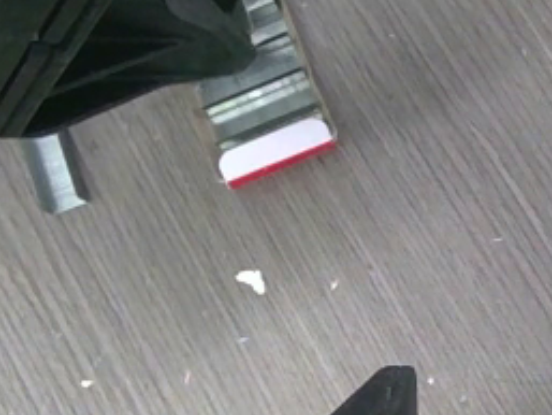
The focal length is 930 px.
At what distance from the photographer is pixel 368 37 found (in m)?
0.327

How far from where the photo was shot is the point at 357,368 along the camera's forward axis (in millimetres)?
303

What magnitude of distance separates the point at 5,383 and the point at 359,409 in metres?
0.231

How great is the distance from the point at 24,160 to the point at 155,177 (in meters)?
0.045

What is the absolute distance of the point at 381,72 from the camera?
1.061 feet

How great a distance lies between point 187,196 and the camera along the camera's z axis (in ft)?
1.082

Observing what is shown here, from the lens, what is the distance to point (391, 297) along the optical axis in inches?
12.03

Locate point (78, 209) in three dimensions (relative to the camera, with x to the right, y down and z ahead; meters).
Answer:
(-0.064, 0.001, 0.338)

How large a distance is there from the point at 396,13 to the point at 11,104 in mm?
138

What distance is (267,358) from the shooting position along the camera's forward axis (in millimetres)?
311

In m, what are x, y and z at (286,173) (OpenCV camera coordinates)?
(0.005, -0.011, 0.323)

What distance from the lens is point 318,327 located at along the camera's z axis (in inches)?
12.18

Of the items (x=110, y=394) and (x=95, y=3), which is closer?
(x=95, y=3)

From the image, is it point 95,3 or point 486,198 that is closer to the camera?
point 95,3

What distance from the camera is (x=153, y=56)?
27.1 centimetres

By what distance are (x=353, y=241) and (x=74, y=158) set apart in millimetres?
100

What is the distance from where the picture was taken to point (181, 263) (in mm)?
325

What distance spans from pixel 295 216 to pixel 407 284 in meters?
0.044

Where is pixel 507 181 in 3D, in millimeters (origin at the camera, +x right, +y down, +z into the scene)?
(77, -9, 304)

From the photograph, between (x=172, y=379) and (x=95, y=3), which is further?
(x=172, y=379)
